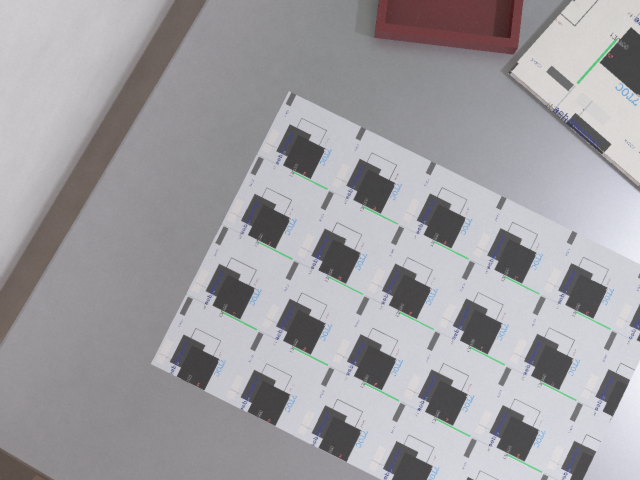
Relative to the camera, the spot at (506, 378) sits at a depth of 0.930m.
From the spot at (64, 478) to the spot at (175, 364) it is 0.107m.
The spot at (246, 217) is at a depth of 0.939m.
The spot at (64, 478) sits 0.924m from the camera.
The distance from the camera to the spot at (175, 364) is 0.930m.
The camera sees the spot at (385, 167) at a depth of 0.942m.
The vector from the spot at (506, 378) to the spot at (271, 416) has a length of 0.162m.
